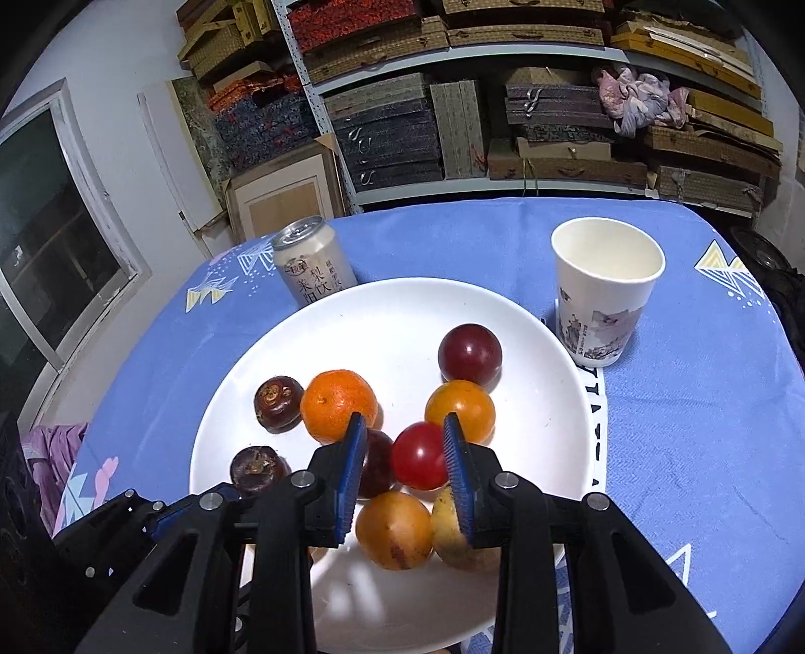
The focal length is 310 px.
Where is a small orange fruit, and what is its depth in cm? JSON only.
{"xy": [333, 394], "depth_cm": 16.7}
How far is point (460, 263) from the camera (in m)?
0.30
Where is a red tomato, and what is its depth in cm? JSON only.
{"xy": [417, 455], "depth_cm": 13.3}
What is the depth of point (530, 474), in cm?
14.2
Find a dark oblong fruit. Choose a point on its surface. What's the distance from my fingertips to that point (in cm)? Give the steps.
Where the fingertips would meet: pixel (407, 428), depth ≈ 12.9 cm
Dark oblong fruit: pixel (471, 352), depth ≈ 17.3 cm
Ahead = object depth - fingertip depth = 17.3 - 12.9 = 4.4 cm
Right of the fingertips ≈ 3.6 cm
Down from the fingertips ≈ -3.1 cm
Distance = sqrt(ahead^2 + right^2 + down^2) = sqrt(4.4^2 + 3.6^2 + (-3.1)^2) = 6.5 cm
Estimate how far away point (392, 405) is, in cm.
20.2
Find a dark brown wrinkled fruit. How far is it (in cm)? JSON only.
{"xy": [277, 398], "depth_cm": 20.0}
